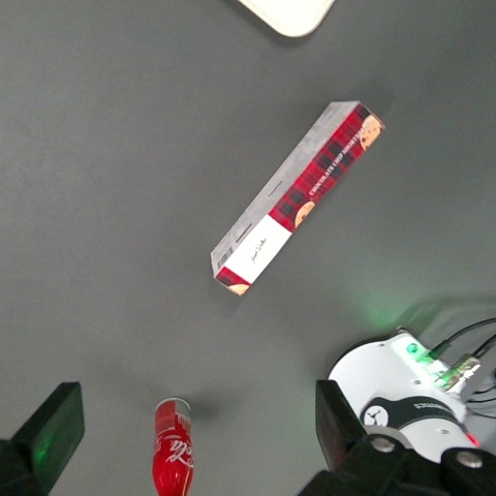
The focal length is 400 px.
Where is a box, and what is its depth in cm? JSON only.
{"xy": [347, 128], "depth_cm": 40.6}
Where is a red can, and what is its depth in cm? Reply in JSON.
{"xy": [173, 454], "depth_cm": 49.0}
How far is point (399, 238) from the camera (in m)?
0.55
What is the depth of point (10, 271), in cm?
49.3
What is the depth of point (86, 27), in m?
0.41
